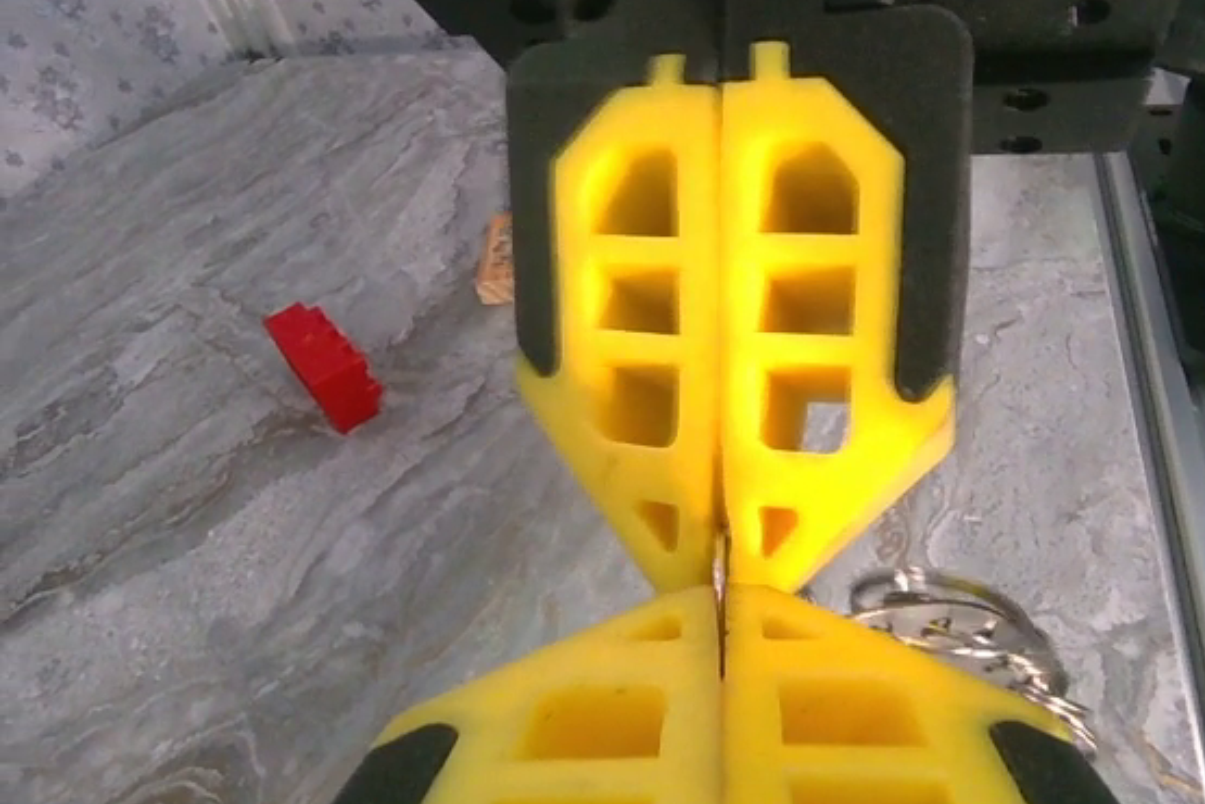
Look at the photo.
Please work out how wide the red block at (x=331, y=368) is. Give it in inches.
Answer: Probably around 1.0 inches.
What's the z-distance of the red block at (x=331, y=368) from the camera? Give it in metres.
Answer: Roughly 0.360 metres.
